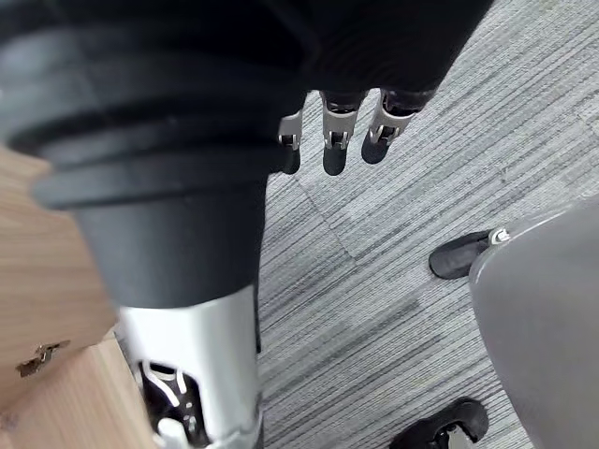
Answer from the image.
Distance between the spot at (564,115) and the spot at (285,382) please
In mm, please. About 715 mm
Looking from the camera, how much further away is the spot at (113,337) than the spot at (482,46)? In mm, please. About 152 mm
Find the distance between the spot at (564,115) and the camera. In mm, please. About 481 mm
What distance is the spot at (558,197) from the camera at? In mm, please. About 476 mm
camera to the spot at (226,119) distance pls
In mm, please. About 46 mm
